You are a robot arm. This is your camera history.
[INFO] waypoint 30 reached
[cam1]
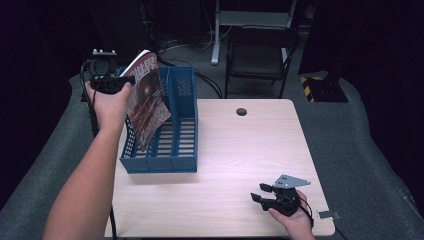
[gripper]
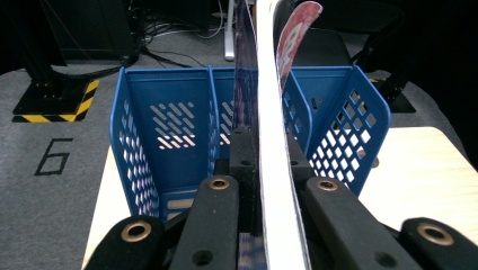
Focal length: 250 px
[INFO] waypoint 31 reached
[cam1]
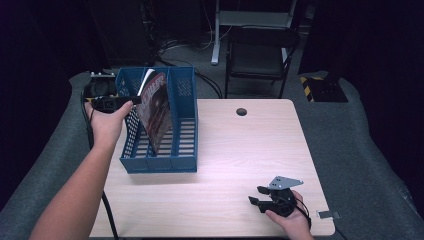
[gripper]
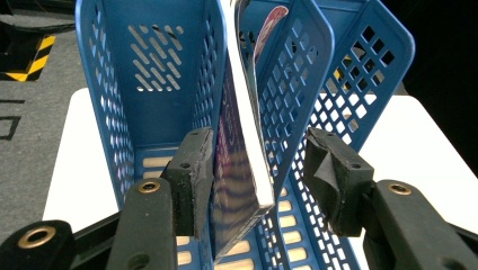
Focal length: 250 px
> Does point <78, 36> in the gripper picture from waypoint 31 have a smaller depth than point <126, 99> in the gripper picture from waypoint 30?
yes
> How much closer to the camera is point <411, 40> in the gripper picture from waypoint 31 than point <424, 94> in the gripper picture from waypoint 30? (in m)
1.527m
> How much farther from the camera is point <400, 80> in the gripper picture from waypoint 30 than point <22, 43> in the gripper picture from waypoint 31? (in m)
0.288m
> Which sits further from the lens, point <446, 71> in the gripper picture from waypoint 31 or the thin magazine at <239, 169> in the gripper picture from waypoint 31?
point <446, 71> in the gripper picture from waypoint 31
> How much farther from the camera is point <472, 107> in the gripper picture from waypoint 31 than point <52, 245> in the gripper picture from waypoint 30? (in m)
0.286m
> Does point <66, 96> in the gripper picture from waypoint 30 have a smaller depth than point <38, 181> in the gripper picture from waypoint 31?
no
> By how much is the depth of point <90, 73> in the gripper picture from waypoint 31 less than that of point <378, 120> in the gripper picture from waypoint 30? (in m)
0.098m
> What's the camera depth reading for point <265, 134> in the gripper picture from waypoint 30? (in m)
0.077m
